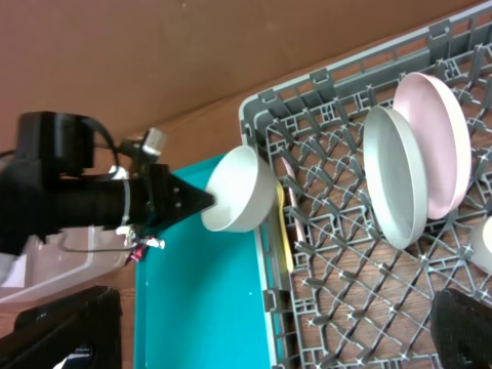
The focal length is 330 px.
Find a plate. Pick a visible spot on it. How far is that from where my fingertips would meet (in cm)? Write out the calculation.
Where the fingertips would meet: pixel (274, 304), depth ≈ 9.5 cm
Plate: pixel (426, 104), depth ≈ 41.8 cm
Ahead = object depth − fingertip depth = 41.8 − 9.5 = 32.3 cm
Right of the fingertips ≈ 19.2 cm
Down from the fingertips ≈ -13.4 cm
Straight-line distance = √(ahead² + right² + down²) = √(32.3² + 19.2² + (-13.4)²) = 39.9 cm
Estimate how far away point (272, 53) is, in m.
0.639
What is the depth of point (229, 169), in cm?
49.4
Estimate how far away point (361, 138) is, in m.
0.569
